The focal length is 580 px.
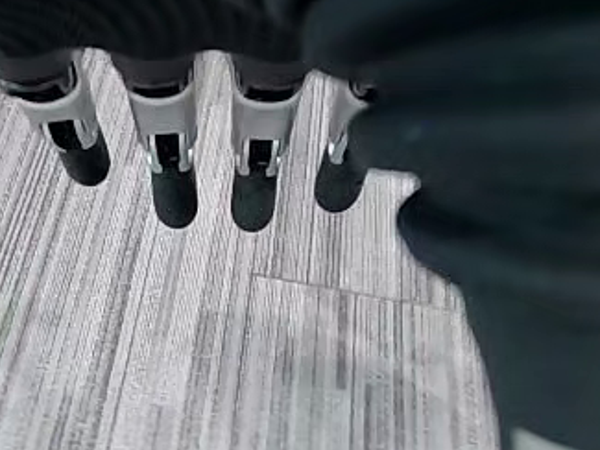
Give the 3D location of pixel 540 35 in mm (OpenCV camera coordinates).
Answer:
(19, -15, 52)

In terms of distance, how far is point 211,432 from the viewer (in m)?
0.53

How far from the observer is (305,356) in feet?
1.99

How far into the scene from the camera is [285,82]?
0.12 metres

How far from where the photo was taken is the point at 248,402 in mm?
560

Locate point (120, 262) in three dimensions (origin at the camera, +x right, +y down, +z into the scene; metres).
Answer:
(-0.196, 0.041, 0.610)

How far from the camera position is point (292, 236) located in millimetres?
685

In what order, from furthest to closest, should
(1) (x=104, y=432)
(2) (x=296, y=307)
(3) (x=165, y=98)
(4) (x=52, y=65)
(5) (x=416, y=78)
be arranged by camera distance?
(2) (x=296, y=307) → (1) (x=104, y=432) → (3) (x=165, y=98) → (4) (x=52, y=65) → (5) (x=416, y=78)

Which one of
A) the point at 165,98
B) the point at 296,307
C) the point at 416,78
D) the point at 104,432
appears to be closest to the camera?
the point at 416,78

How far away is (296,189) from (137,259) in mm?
220

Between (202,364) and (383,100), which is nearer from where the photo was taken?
(383,100)

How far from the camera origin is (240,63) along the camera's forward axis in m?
0.11

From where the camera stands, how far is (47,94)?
0.12 m

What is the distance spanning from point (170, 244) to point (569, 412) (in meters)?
0.60

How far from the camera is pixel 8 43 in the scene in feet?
0.29

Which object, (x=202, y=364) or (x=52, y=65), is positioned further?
(x=202, y=364)

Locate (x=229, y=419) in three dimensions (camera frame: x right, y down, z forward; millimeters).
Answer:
(-68, 193, 546)

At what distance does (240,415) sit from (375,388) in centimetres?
15.0

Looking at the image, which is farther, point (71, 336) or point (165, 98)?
point (71, 336)

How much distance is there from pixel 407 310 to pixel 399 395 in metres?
0.10

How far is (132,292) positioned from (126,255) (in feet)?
0.15

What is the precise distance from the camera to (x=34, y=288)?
568 mm

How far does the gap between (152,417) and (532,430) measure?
1.679 ft
